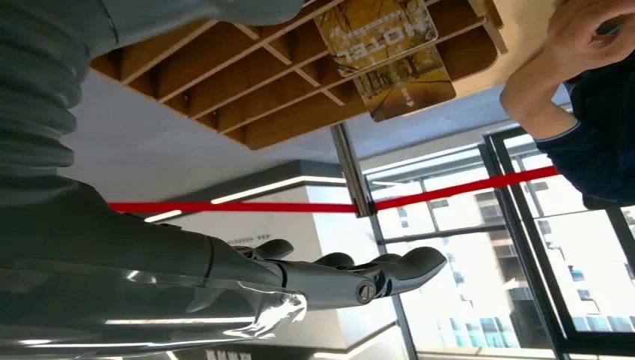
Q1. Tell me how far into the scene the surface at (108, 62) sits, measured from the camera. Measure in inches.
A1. 9.6 in

